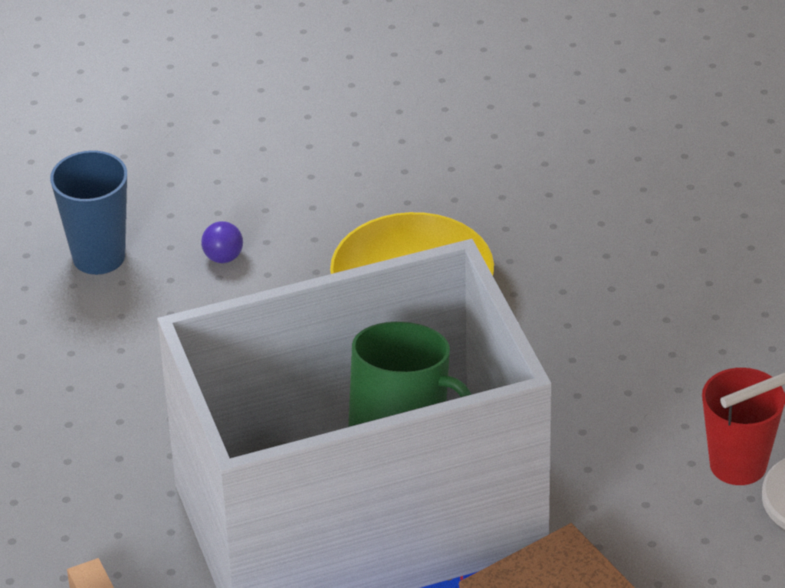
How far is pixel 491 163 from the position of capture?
3.166 metres

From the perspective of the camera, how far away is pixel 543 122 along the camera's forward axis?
3.212 m

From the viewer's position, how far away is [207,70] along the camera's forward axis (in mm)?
3292

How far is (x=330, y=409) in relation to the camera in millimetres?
2825

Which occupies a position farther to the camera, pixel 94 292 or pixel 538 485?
pixel 94 292

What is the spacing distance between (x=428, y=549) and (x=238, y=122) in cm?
69.2

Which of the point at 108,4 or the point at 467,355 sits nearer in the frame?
the point at 467,355

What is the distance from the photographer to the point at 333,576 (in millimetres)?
2688

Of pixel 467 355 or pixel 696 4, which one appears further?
pixel 696 4

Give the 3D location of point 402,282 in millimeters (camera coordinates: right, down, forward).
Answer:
(9, -10, 2746)

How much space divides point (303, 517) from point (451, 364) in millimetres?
285

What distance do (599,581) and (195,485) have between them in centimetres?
37.5

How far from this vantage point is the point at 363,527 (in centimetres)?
265.8

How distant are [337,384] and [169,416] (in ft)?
0.531

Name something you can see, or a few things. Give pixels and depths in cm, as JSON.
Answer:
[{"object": "ball", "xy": [221, 242], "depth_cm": 303.4}]

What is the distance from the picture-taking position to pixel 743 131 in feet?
10.479

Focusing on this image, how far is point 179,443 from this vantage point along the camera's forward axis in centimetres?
274.5

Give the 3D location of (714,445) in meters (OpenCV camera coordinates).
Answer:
(0.290, 0.137, 2.705)
